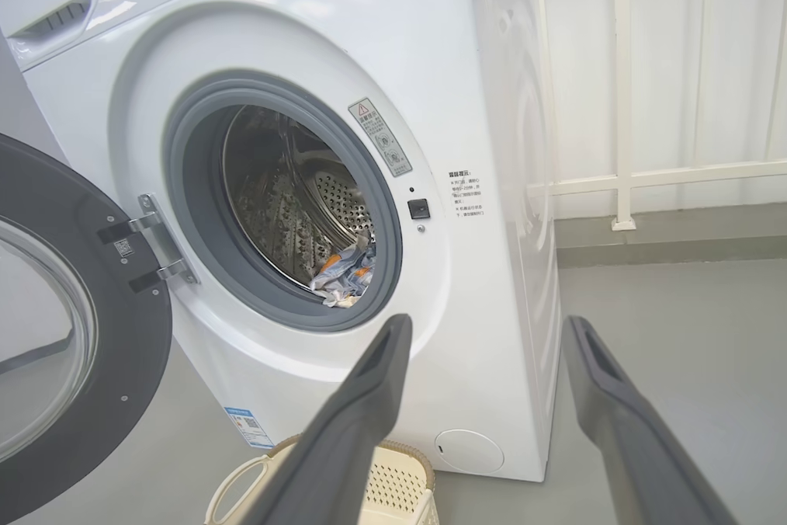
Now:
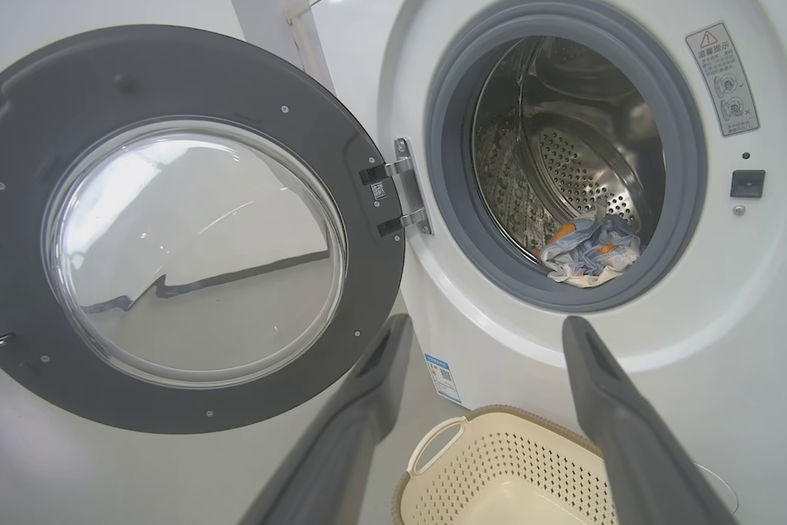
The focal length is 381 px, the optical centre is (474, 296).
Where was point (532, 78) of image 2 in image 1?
[295, 130]
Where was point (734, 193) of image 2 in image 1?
[414, 217]
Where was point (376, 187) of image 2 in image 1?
[120, 244]
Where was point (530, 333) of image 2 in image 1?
[318, 358]
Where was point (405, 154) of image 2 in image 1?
[151, 209]
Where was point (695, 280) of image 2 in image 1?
[415, 285]
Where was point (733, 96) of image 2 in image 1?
[390, 149]
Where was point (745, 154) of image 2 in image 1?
[411, 189]
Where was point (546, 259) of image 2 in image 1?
[315, 288]
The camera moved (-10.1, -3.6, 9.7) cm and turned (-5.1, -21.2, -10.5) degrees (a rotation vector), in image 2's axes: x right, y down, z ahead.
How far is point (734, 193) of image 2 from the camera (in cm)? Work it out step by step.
Same point in image 1: (414, 217)
Lens distortion: small
With the camera's turn undone = (414, 217) rotated by (5.1, 21.2, 10.5) degrees = (576, 182)
Shift in x = 576 - 734 = -158 px
Pixels from centre = 576 - 474 = 102 px
Depth = (focal length * move right - pixels from centre * move ahead) / shift = (381 * (-10.1) - 102 * 9.7) / (-158) = (-3848.1 - 989.4) / (-158) = -4837.5 / (-158) = 30.6 cm
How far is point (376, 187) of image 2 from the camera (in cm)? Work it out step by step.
Same point in image 1: (120, 244)
Lens distortion: too large to triangulate
Estimated depth ≈ 49.1 cm
